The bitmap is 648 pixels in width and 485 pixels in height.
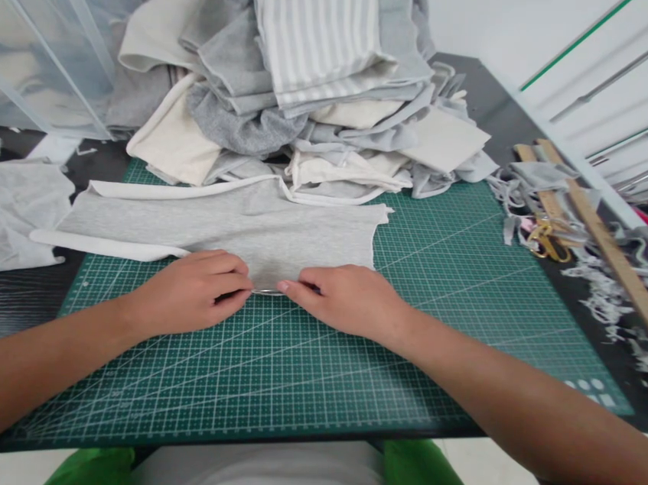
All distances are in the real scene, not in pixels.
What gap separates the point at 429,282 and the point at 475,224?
0.174m

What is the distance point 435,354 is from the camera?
0.205 metres

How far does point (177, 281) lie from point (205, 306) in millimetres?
38

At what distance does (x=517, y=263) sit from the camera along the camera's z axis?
1.348 ft

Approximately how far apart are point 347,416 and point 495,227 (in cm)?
41.4

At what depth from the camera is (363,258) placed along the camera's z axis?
0.325 metres

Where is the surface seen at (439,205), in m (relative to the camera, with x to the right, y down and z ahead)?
(0.183, -0.079, 0.436)

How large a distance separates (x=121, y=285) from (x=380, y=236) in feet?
1.103

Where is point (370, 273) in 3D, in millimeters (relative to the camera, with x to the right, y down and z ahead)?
(43, 41, 245)

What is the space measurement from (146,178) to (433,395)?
49.0 cm

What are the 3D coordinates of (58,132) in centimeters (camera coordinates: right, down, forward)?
(-39.6, -22.1, 28.6)

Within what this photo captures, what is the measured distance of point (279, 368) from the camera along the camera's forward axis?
0.224 m

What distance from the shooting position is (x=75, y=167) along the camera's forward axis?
27.0 cm

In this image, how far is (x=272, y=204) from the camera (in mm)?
322

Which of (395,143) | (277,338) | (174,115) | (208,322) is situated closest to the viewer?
(208,322)

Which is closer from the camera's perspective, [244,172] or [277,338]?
[277,338]

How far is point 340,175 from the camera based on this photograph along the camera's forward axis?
358 mm

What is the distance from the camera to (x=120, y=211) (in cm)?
24.7

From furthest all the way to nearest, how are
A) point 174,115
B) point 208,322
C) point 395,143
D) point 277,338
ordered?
point 395,143 > point 174,115 > point 277,338 > point 208,322

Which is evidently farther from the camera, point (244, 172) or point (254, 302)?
point (244, 172)

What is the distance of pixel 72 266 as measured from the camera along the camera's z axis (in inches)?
8.19

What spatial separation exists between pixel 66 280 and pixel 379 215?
1.266 ft

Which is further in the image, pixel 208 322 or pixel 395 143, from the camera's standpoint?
pixel 395 143
